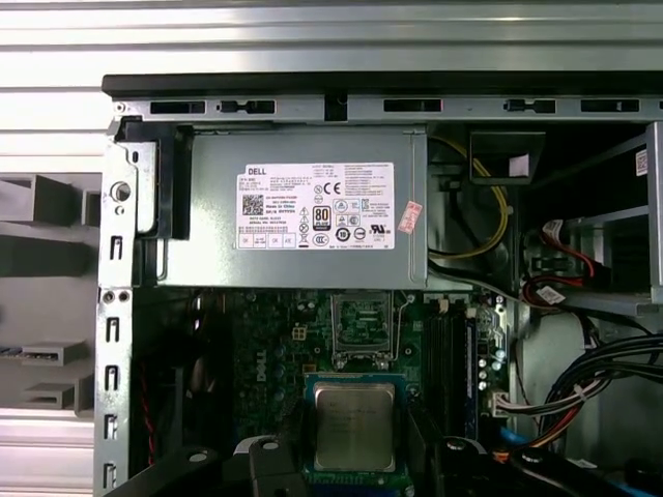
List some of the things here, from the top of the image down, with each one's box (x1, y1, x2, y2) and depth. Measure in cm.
yellow cable: [429, 136, 509, 260], 28.0 cm
red cable: [522, 275, 582, 308], 31.1 cm
green motherboard: [227, 291, 425, 440], 33.6 cm
black cable bundle: [541, 334, 663, 432], 27.0 cm
red cable: [546, 407, 580, 445], 27.5 cm

